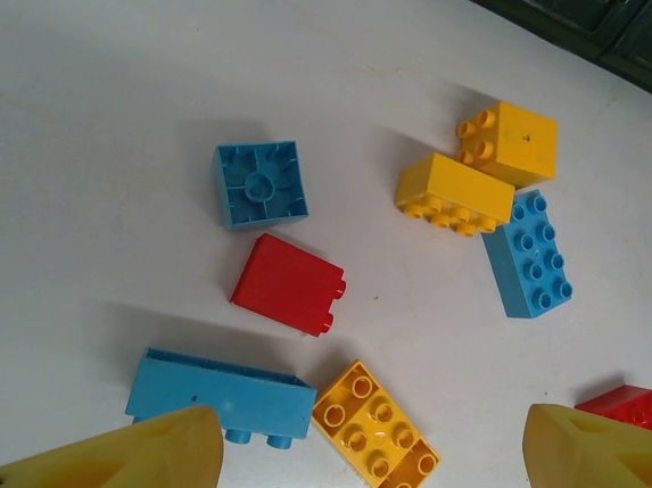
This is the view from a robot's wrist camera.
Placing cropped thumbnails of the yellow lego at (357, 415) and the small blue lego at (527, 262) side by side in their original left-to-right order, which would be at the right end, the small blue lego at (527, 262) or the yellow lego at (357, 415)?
The small blue lego
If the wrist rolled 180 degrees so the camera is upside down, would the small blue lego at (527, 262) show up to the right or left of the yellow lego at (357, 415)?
Left
